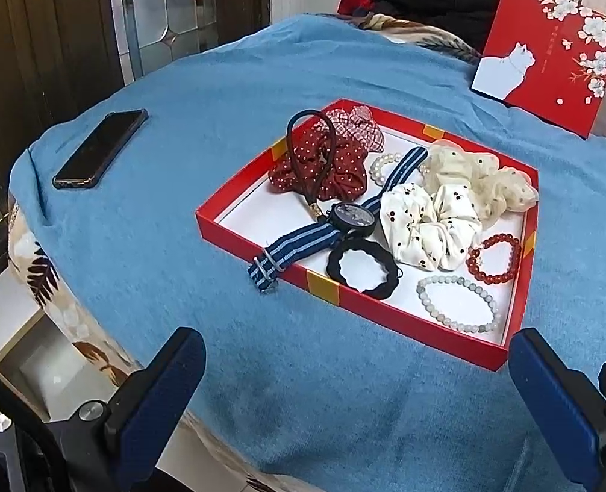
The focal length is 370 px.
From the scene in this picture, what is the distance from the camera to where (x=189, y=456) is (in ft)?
2.00

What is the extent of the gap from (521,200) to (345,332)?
0.22 metres

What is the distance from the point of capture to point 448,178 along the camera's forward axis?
0.34 m

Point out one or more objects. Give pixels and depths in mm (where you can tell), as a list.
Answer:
- red bead bracelet [493, 255]
- striped-strap watch [346, 218]: 300 mm
- pale bead bracelet [456, 304]
- black hair tie [361, 267]

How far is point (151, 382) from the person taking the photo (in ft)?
0.28

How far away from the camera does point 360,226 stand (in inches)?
11.61

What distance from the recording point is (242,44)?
706mm

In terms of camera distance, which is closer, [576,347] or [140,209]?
[576,347]

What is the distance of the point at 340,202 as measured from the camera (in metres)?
0.32

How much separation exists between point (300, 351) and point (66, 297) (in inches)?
13.44

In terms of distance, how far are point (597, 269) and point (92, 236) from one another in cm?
51.2

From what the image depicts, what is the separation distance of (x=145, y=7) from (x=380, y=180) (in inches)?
35.26

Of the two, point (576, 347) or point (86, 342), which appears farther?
point (86, 342)

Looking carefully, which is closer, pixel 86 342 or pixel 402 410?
pixel 402 410

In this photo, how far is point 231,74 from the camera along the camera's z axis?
580 millimetres

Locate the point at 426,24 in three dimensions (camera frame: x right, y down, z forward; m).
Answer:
(0.260, -0.491, 0.683)

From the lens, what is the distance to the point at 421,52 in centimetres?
62.9

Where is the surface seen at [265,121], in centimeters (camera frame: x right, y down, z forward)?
(-5.1, -16.0, 46.2)
